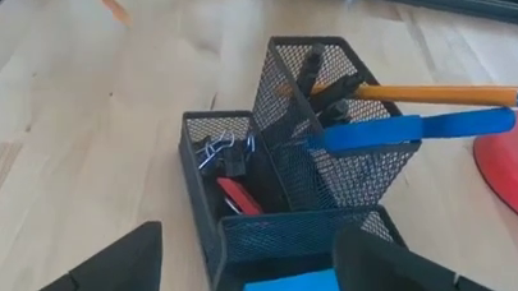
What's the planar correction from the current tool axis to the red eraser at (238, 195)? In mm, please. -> right: 5, then down: 50
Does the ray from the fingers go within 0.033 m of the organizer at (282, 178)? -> Nope
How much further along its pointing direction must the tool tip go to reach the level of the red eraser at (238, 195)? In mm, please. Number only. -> 157
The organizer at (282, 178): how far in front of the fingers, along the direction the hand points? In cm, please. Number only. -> 15.3
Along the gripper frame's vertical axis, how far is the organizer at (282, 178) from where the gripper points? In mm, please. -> down: 37
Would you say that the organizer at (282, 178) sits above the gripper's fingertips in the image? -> Yep
